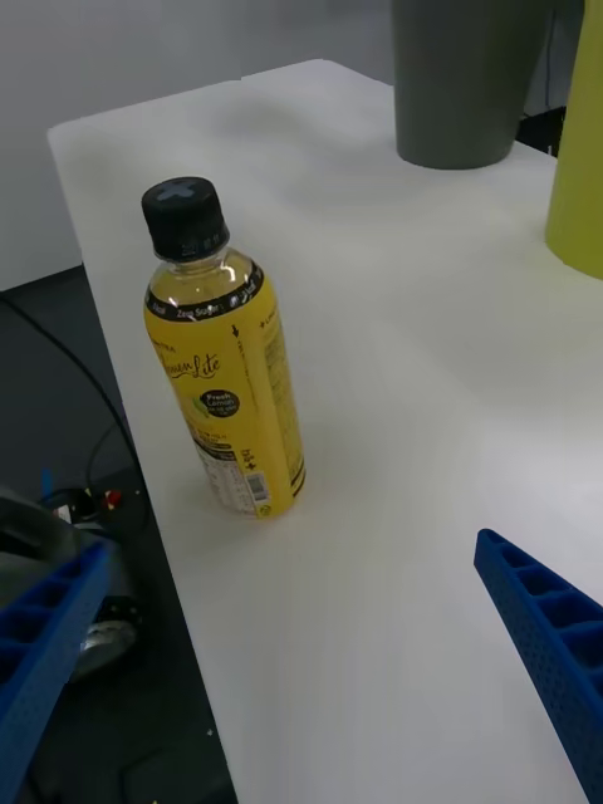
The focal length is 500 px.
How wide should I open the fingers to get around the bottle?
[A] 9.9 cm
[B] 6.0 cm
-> B
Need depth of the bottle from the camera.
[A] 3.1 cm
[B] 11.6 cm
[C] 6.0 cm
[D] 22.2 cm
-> D
